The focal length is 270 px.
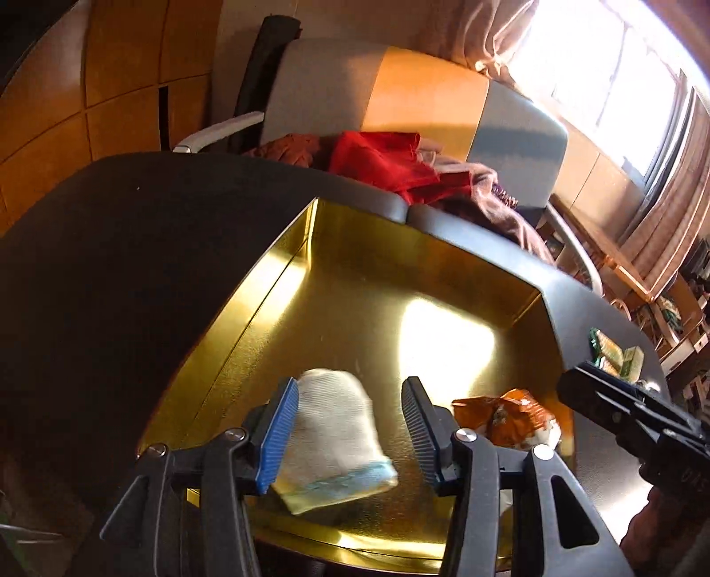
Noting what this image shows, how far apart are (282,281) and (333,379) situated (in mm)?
138

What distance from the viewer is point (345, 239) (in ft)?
0.94

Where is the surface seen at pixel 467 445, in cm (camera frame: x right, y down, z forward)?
(3.5, 4.1, 7.0)

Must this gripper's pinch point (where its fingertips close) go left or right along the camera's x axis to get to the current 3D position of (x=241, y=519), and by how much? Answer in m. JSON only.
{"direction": "left", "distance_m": 0.024}

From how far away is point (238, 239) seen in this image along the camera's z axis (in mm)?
289

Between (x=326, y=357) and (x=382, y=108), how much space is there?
2.933 feet

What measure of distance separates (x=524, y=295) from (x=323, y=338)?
9.04 inches

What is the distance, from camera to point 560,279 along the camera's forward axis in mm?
413

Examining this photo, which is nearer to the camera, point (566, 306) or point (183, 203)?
point (183, 203)

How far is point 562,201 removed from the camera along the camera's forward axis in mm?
911

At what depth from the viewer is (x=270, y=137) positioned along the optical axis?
850 mm

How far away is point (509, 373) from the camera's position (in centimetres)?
23.9

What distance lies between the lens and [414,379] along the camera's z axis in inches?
4.40

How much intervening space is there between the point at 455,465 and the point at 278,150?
75.1 centimetres

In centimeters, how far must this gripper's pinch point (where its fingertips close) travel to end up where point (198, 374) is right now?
9.3

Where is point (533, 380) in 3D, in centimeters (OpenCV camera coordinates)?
(18.2, 6.9, 21.9)

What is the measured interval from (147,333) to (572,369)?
0.988 ft

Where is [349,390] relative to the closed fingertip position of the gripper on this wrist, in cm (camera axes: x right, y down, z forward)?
(0.0, 0.5, 0.2)

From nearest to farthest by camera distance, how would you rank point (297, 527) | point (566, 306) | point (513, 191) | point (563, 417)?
1. point (297, 527)
2. point (563, 417)
3. point (566, 306)
4. point (513, 191)

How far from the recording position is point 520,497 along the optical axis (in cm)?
5.8

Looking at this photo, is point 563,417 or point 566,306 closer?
point 563,417

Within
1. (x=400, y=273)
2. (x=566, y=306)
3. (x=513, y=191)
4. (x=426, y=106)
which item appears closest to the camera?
(x=400, y=273)

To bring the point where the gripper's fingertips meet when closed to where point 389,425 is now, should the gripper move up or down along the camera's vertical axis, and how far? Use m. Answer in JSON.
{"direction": "down", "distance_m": 0.051}

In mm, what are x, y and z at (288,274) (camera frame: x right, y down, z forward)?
(-59, -34, 256)

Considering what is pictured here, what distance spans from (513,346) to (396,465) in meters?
0.19

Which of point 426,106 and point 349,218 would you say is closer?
point 349,218

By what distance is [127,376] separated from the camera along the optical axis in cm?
16.4
